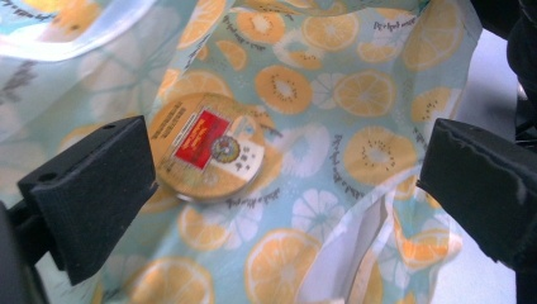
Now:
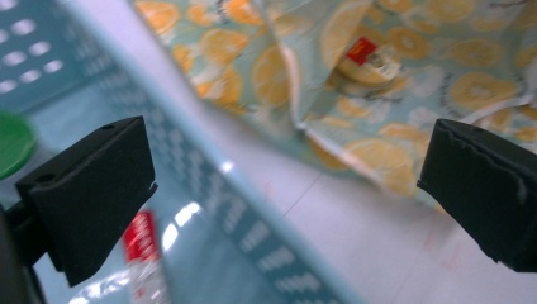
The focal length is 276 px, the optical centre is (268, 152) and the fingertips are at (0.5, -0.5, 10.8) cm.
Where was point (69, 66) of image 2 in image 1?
out of view
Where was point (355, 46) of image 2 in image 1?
[192, 132]
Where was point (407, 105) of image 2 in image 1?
[288, 196]
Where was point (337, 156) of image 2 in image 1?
out of view
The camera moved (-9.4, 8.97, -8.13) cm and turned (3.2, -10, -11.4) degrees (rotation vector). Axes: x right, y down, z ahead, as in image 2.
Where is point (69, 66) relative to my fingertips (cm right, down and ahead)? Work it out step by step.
Same point in image 1: out of view, so can't triangulate
Depth by eye ~ 19.6 cm
Right of the camera ~ -14.3 cm
Down from the camera ~ -6.2 cm
From the fingertips = (right, down, depth) - fingertips = (-14.3, -6.2, 19.6) - (0.5, -0.5, 10.8) = (-14.8, -5.7, 8.8) cm
If I closed now, would that point be between the fingertips? no
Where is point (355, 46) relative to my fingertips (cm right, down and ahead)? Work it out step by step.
Same point in image 1: (192, 132)
Lens distortion: small
Corrected for the turn = (192, 132) rotated by (-3.2, 10, 11.4) degrees = (246, 138)
Disparity in x = 246 - 355 = -109 px
Pixels from centre = 246 - 268 = -22 px
Depth = (focal length * move right - pixels from centre * move ahead) / disparity = (276 * (-9.4) - (-22) * (-8.13)) / (-109) = (-2594.4 - 178.86) / (-109) = -2773.26 / (-109) = 25.4 cm
Right of the camera = (x - centre x) * depth / focal length = (355 - 268) * 25.4 / 276 = 8.0 cm
Down from the camera = (y - centre y) * depth / focal length = (46 - 152) * 25.4 / 276 = -9.8 cm
From the fingertips = (right, down, depth) - fingertips = (8.0, -9.8, 25.4) - (0.5, -0.5, 10.8) = (7.5, -9.3, 14.6) cm
If I closed now, would that point be between the fingertips? no
